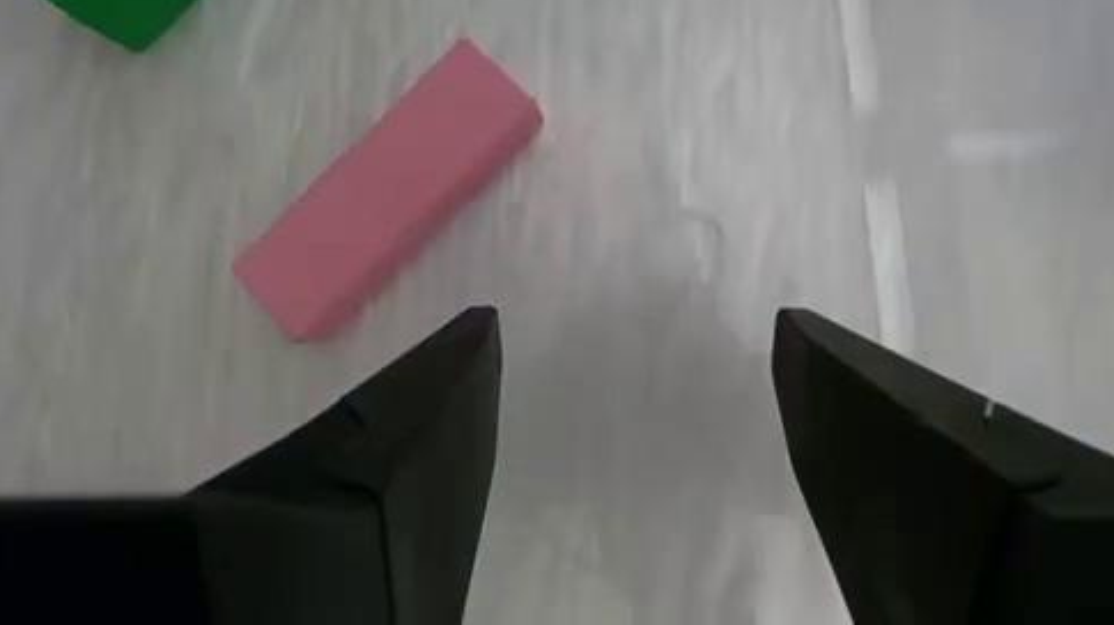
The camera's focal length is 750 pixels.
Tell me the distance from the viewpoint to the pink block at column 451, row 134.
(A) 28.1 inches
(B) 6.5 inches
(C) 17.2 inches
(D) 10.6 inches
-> B
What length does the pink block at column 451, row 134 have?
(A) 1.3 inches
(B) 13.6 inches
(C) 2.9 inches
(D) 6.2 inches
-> C
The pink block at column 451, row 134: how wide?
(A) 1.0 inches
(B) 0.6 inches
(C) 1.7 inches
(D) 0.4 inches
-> A
